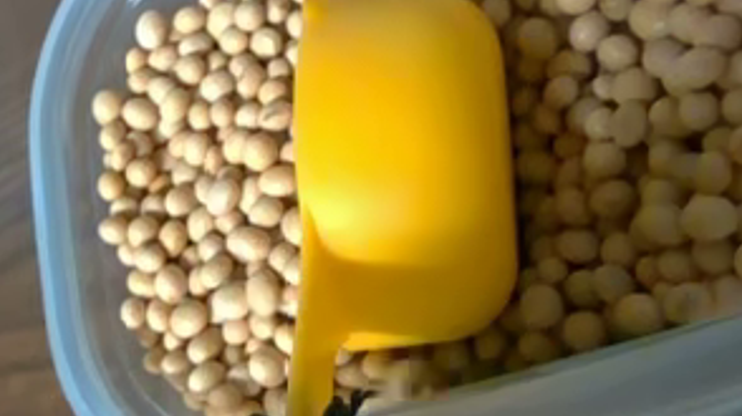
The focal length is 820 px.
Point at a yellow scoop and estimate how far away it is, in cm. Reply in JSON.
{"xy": [402, 157], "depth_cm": 12.2}
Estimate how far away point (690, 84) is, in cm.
12.3
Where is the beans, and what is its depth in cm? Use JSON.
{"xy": [692, 56], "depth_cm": 12.2}
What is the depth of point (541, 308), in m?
0.130
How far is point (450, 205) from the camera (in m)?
0.122
